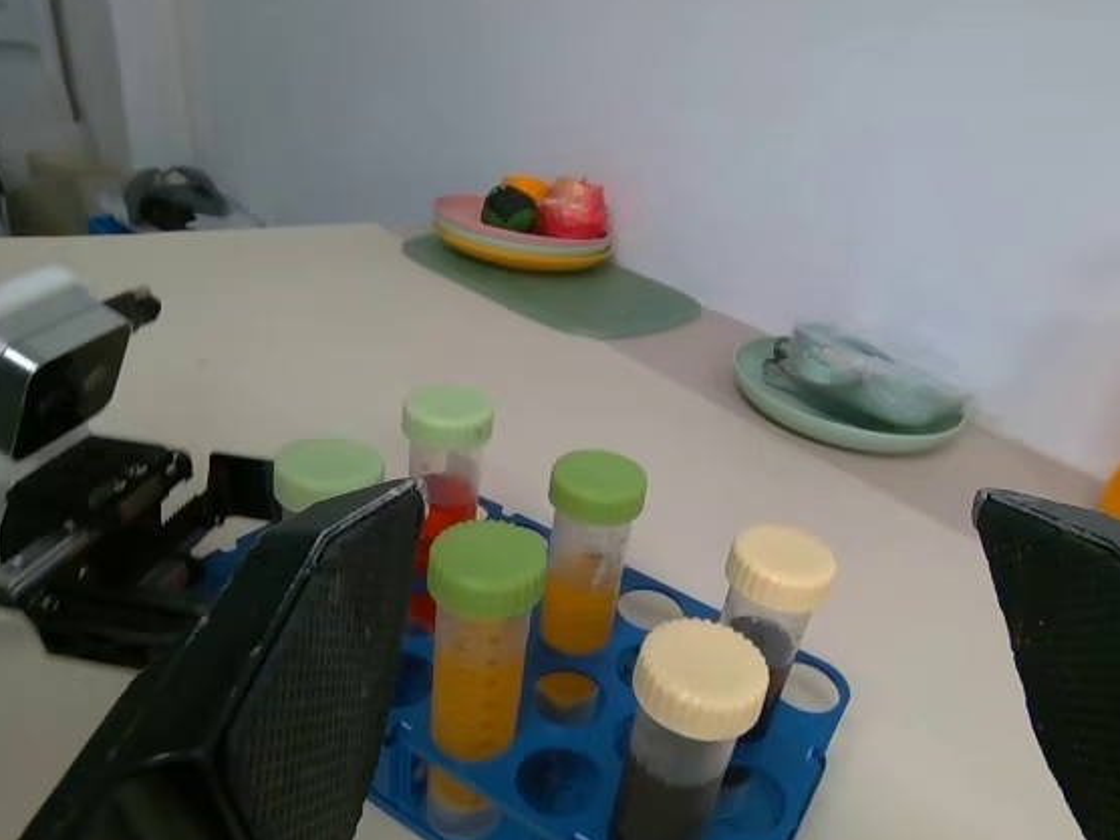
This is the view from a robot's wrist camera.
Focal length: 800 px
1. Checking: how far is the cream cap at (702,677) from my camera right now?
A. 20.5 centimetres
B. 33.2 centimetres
A
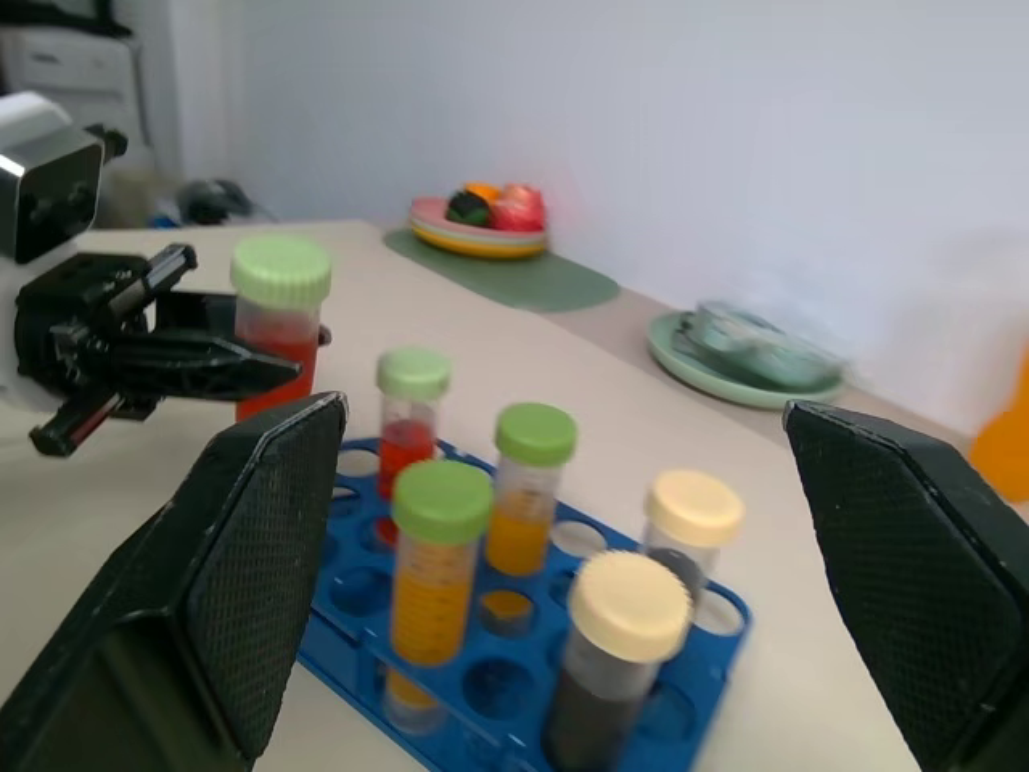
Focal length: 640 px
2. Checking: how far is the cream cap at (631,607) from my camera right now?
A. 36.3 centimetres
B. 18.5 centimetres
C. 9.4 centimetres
B
